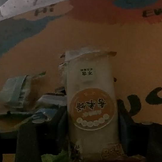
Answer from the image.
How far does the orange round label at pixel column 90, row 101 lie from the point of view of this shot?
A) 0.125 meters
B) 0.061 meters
A) 0.125 meters
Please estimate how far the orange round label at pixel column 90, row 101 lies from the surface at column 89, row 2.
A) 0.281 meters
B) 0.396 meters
B) 0.396 meters
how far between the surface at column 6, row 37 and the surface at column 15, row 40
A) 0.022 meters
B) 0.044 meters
B) 0.044 meters
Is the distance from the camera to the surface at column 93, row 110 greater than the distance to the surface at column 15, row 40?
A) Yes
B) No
B) No
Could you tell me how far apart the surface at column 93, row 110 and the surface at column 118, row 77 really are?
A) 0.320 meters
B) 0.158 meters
B) 0.158 meters
